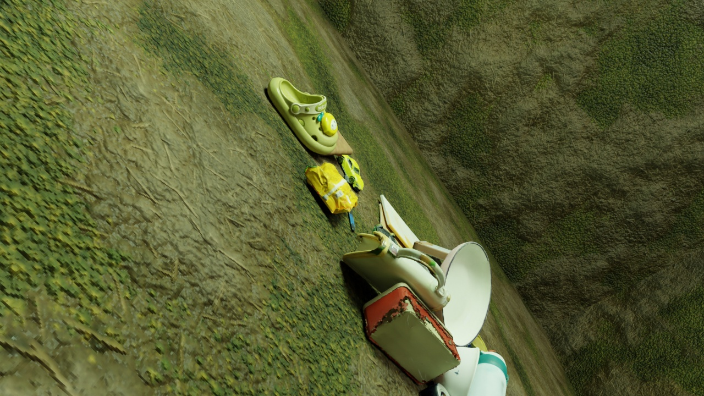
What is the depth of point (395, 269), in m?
0.779
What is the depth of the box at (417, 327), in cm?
79.4
